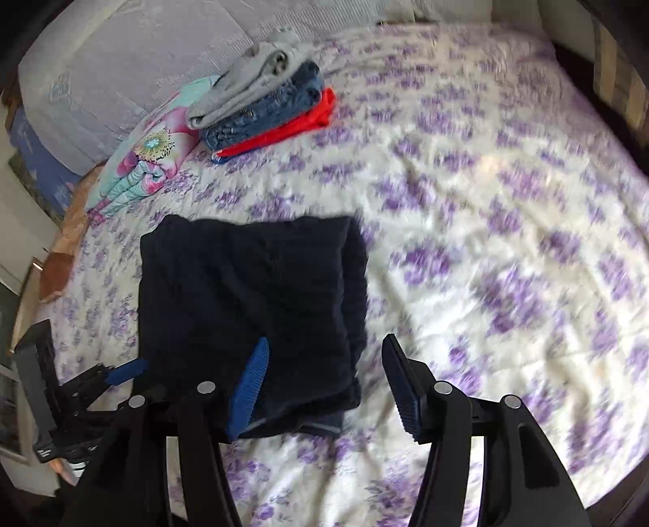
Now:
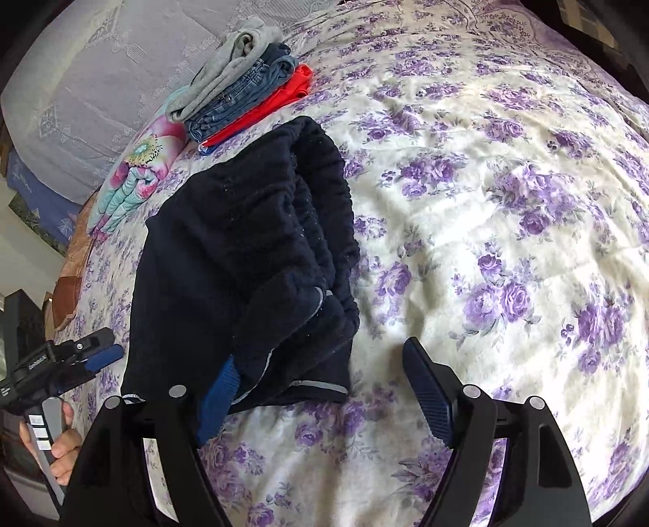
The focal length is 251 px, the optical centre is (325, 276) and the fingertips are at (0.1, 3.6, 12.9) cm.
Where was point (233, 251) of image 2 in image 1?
[272, 318]
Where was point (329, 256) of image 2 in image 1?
[348, 343]
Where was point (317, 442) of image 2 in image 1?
[314, 462]
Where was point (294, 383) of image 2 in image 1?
[302, 425]
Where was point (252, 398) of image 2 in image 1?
[263, 430]
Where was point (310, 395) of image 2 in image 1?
[312, 432]
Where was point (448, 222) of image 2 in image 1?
[434, 315]
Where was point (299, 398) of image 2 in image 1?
[302, 432]
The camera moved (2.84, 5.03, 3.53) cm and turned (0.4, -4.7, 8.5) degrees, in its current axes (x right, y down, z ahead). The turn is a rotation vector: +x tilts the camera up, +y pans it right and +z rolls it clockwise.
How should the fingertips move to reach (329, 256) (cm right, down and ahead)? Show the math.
Same point in image 1: (348, 343)
Lens distortion: small
With the camera's turn undone = (348, 343) rotated by (-0.4, 4.7, -8.5) degrees = (379, 340)
Disparity in y = 340 - 256 = 84 px
Pixels from centre = 340 - 276 = 64 px
Depth = (focal length * move down - pixels from centre * move ahead) / disparity = (251 * 5.03 - 64 * 3.53) / 84 = (1262.53 - 225.92) / 84 = 1036.61 / 84 = 12.3 cm
Right of the camera = (x - centre x) * depth / focal length = (329 - 325) * 12.3 / 251 = 0.2 cm
Down from the camera = (y - centre y) * depth / focal length = (256 - 276) * 12.3 / 251 = -1.0 cm
Offset = (right, down, depth) - fingertips = (0.2, -1.0, 12.3) - (0.1, 3.6, 12.9) = (0.1, -4.6, -0.6) cm
Would closing now pinch that exact spot? no
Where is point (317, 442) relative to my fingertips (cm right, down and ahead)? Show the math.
Same point in image 1: (314, 462)
Lens distortion: too large to triangulate
Depth ≈ 11.1 cm
Right of the camera ≈ -0.5 cm
Down from the camera ≈ 8.8 cm
Offset = (right, down, depth) - fingertips = (-0.5, 8.8, 11.1) - (0.1, 3.6, 12.9) = (-0.6, 5.2, -1.8) cm
Would closing now pinch that exact spot? no
